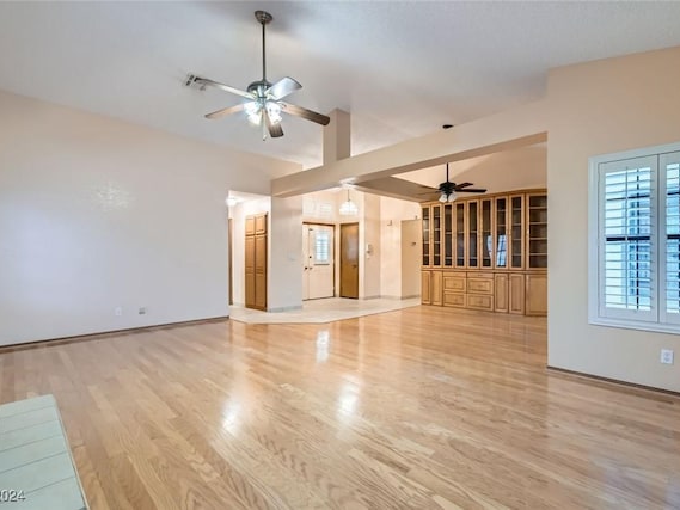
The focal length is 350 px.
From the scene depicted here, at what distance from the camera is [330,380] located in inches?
131

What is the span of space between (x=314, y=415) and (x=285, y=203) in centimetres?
539

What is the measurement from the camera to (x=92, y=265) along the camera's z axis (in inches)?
196

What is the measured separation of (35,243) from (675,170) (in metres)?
7.01

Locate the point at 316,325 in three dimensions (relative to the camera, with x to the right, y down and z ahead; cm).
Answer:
(-41, 121, 595)

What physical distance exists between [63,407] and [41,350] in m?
2.29

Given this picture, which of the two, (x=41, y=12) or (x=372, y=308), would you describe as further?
(x=372, y=308)

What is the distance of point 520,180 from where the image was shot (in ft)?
23.4

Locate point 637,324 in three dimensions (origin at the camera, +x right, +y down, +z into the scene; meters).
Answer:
(2.65, 0.62, 3.10)

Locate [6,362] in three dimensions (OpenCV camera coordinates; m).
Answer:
(-3.71, 1.20, 3.86)

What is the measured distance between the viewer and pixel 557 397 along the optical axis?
2.94 m

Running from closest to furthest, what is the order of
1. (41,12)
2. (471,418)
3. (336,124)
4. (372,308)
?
(471,418) → (41,12) → (336,124) → (372,308)

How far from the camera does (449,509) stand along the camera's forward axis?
5.35ft

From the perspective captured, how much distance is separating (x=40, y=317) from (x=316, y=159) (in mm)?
5267

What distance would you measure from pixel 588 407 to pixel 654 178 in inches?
80.3

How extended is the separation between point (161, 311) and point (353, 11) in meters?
5.06

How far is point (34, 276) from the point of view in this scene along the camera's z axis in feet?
14.8

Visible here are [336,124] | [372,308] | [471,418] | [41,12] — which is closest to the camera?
[471,418]

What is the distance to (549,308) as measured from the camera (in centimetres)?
361

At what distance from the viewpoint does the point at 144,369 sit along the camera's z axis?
11.9 feet

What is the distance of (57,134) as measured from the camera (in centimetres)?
470

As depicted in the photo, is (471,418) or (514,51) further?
(514,51)

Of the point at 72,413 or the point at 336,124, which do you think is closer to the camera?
the point at 72,413
